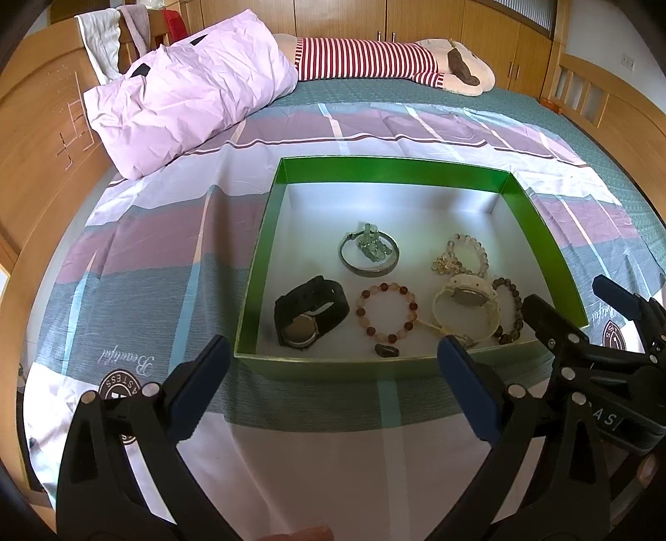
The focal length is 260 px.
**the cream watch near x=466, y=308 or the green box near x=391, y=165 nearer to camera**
That's the cream watch.

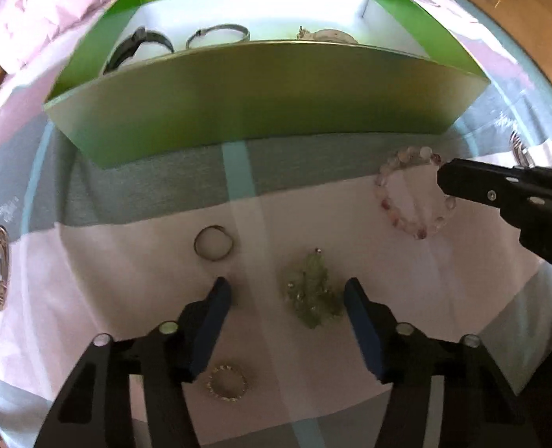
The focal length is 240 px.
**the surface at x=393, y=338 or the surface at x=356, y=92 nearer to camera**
That's the surface at x=393, y=338.

